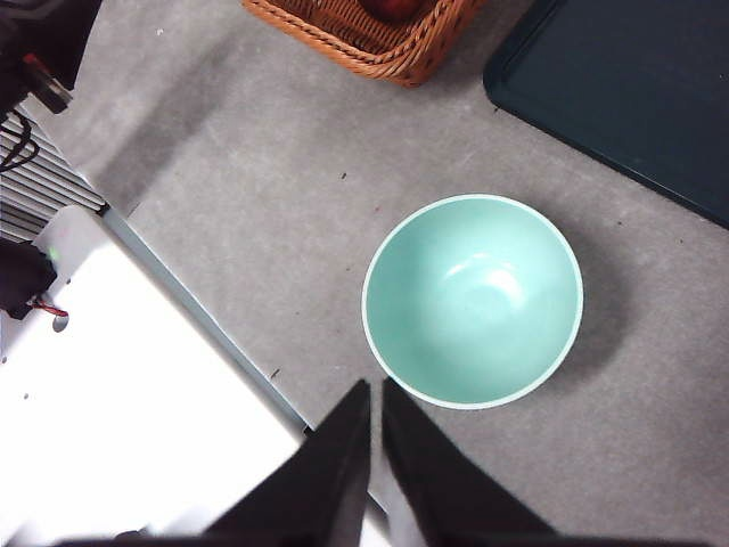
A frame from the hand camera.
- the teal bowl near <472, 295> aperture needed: 11 centimetres
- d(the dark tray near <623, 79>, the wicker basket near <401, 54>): 15 centimetres
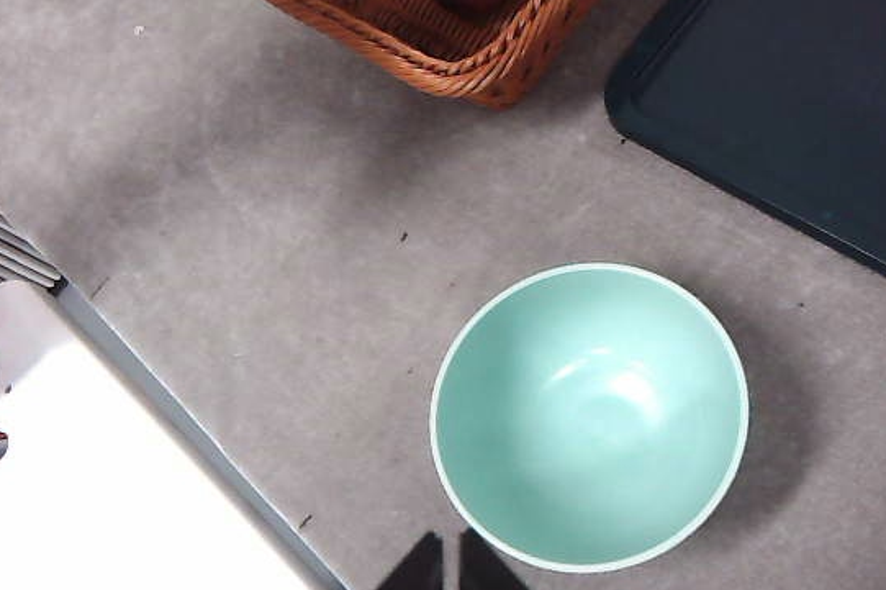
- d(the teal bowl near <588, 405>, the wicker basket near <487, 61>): 16 centimetres
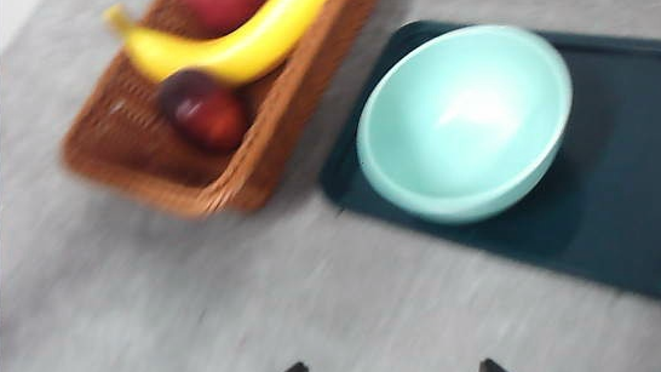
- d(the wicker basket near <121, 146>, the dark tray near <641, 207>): 40 centimetres
